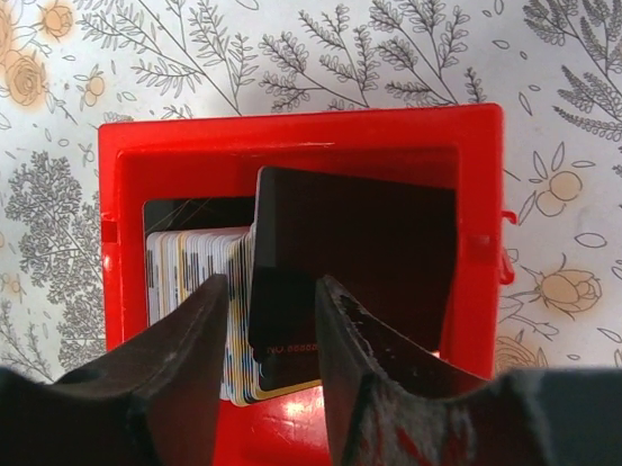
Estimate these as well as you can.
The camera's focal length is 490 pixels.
1. Is the black card found on the right side of the jaws from the camera's view? Reply YES or NO.
YES
2. Determine the axial distance between the fingertips and the black card. (Unit: millimetres)
6mm
